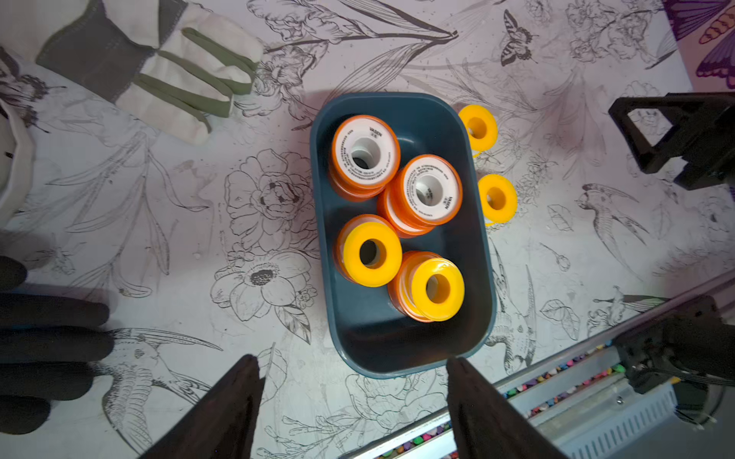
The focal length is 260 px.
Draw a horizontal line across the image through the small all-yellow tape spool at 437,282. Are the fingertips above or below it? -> below
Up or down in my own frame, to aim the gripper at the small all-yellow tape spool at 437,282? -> down
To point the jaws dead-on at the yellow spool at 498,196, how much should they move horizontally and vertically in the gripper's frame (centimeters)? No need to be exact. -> right by 18, down by 3
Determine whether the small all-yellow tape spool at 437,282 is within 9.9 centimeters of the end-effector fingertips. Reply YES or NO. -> NO
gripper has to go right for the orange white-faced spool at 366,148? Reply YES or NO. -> YES
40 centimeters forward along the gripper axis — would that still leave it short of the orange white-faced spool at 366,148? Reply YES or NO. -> NO
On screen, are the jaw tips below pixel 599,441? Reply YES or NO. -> NO
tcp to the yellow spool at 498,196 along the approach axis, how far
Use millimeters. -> 244
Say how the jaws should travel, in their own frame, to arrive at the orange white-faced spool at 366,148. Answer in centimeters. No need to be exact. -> right by 1, up by 3, forward by 22
